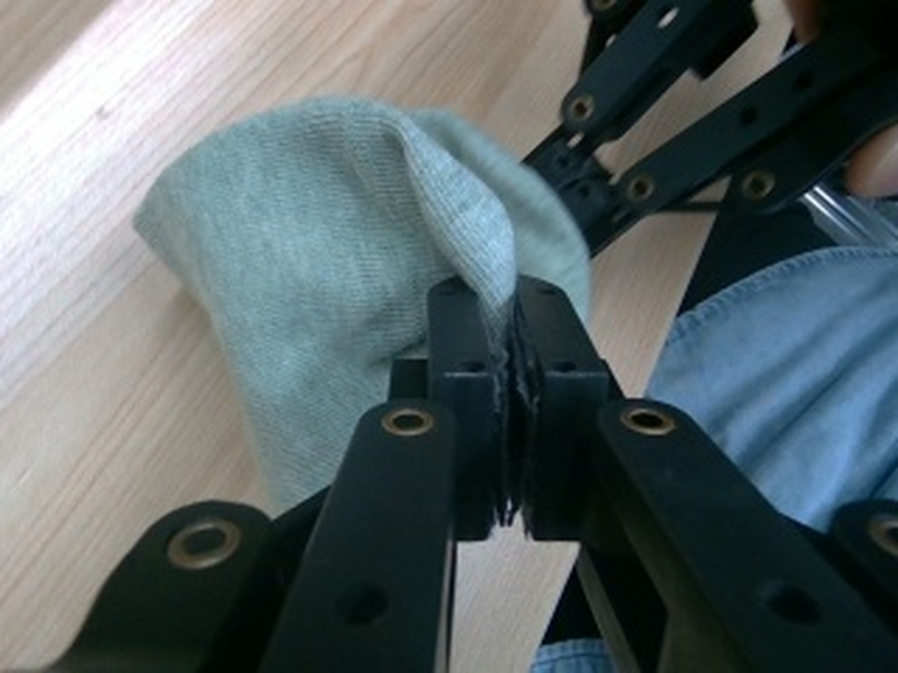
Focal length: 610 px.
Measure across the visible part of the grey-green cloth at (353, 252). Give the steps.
Real span ≈ 6.6 cm
Edge pixels: (222, 341), (505, 152)
Apparent span = √((505 - 222)² + (341 - 152)²) = 340 px
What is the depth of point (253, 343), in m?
0.12
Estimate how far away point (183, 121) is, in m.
0.15
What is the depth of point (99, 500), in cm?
12.9
